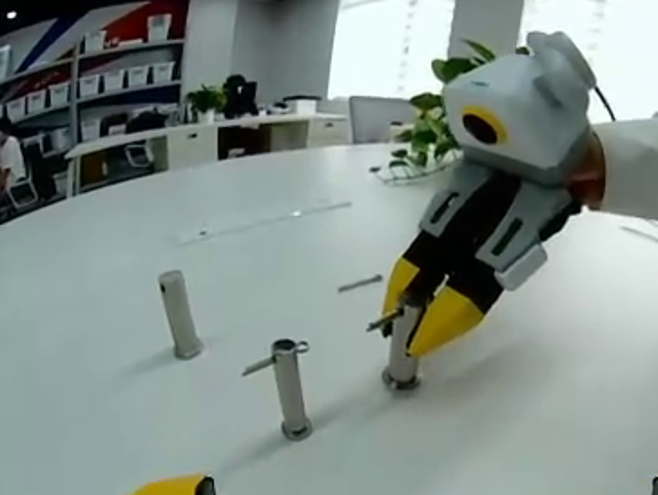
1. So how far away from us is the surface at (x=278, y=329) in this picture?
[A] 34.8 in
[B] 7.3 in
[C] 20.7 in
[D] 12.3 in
[D]
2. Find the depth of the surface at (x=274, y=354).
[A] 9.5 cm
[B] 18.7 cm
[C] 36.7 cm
[B]
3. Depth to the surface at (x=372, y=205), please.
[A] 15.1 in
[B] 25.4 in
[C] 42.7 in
[B]
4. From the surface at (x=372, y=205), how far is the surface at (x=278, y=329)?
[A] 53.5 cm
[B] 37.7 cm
[B]
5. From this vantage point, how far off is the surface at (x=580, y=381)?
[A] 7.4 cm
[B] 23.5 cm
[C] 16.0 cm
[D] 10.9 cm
[B]
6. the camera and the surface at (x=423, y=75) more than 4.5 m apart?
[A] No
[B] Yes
[A]
